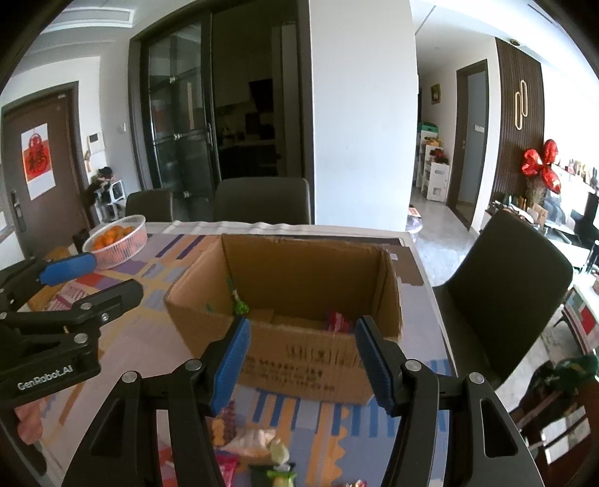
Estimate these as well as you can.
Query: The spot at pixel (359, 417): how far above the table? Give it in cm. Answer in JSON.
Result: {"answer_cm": 0.0}
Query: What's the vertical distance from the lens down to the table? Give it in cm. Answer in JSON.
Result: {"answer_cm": 29.4}
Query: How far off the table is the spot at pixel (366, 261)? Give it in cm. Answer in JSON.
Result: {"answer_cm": 12.9}
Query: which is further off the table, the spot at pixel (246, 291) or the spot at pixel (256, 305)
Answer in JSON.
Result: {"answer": "spot at pixel (246, 291)"}
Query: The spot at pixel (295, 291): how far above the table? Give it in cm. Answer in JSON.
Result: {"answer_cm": 6.6}
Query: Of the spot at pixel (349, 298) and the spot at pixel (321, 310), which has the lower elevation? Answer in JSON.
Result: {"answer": "spot at pixel (321, 310)"}
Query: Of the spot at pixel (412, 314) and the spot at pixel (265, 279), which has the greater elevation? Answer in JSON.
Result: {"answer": "spot at pixel (265, 279)"}
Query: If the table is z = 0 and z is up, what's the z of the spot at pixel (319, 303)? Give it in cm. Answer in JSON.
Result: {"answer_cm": 4.8}
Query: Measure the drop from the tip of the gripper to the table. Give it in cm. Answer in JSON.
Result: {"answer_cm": 19.3}
